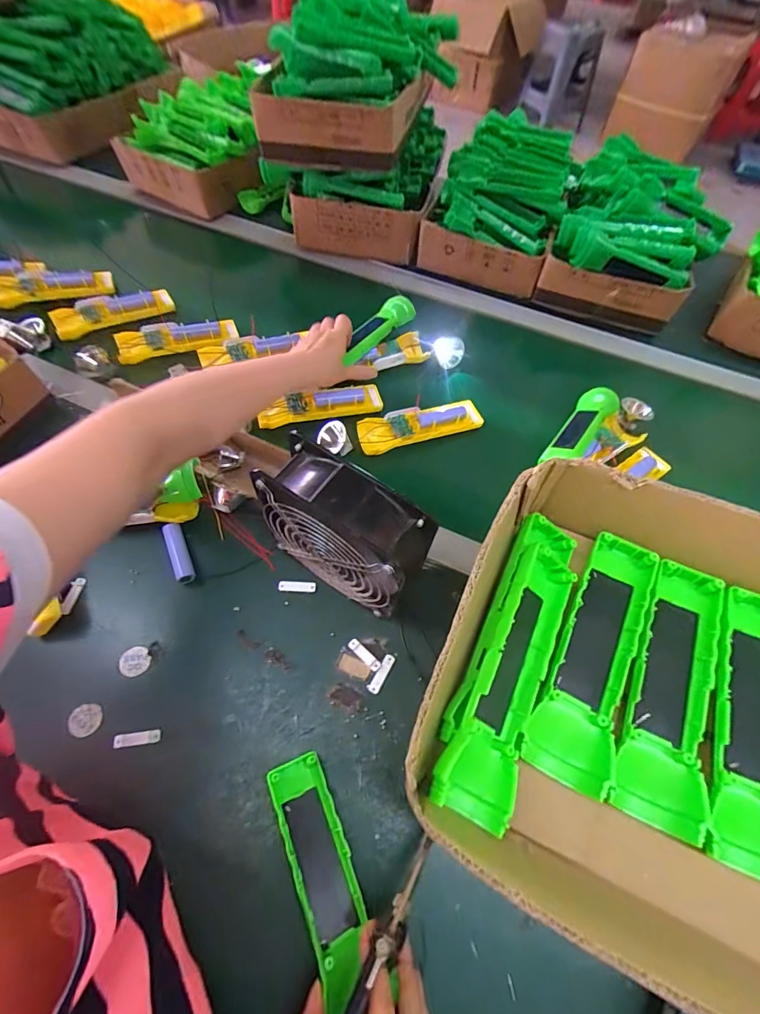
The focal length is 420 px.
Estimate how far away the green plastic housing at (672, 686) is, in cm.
26.8
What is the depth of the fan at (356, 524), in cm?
38.3
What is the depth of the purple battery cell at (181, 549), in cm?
44.0
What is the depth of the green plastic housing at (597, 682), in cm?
27.9
